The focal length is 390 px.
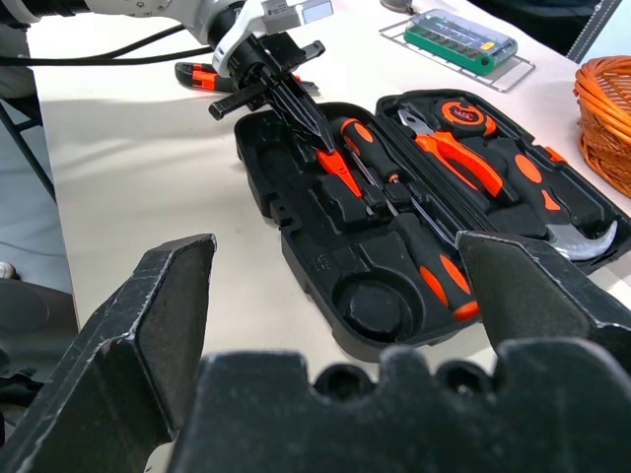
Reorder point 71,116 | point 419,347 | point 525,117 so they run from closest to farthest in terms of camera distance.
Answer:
point 419,347, point 71,116, point 525,117

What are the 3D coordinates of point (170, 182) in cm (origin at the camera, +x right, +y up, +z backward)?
(-11.4, 4.2, -31.7)

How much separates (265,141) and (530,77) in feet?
1.430

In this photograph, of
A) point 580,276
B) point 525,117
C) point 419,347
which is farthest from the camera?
point 525,117

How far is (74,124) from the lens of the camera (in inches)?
13.80

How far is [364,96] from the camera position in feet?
1.480

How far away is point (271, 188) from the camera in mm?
295

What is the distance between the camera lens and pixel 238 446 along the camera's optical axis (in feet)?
0.141

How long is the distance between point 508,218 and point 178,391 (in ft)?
1.000

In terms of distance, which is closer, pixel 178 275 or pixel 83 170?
pixel 178 275

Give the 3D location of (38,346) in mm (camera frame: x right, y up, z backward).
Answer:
(-263, -109, -373)

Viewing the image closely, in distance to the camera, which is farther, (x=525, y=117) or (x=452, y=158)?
(x=525, y=117)

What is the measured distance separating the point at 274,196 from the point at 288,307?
0.284 ft

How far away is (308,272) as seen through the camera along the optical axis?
0.250 metres

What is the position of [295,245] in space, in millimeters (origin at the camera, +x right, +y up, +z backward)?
(-10, -8, -262)

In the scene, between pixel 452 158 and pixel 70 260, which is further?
pixel 452 158

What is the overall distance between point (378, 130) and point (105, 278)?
0.847ft

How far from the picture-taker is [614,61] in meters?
0.449

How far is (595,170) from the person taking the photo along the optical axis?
392mm

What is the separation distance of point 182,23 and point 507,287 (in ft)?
1.079

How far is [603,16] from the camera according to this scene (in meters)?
0.711

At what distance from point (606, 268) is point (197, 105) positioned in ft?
1.307

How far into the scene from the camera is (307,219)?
0.288 metres
